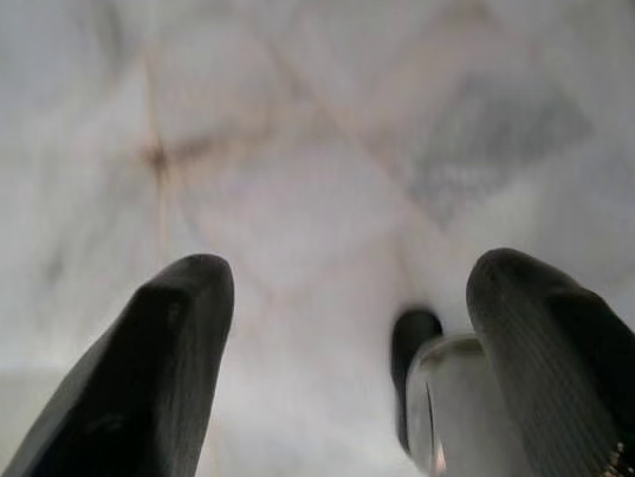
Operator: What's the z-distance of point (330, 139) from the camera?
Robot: 66.6cm.
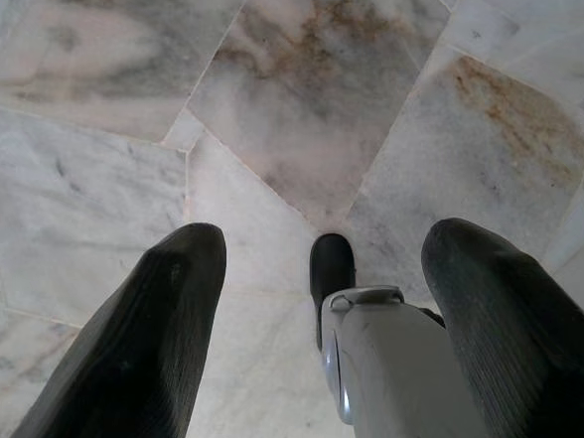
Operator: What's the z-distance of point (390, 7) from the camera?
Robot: 67.2cm.
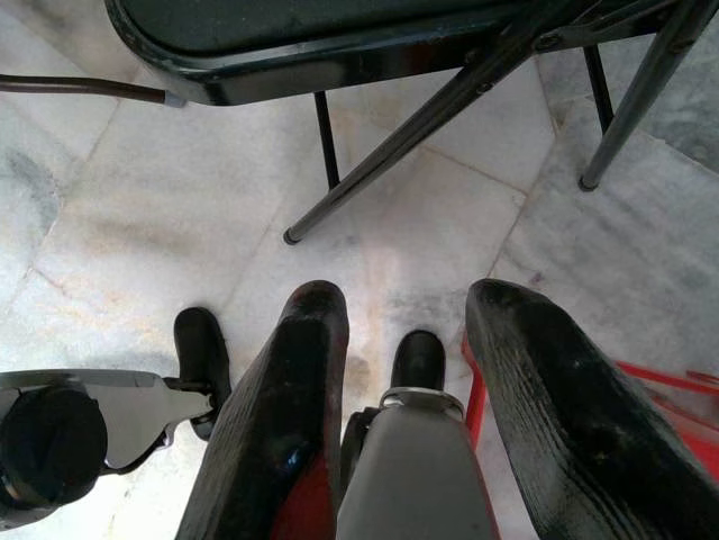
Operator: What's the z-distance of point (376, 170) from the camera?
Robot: 39.6cm.
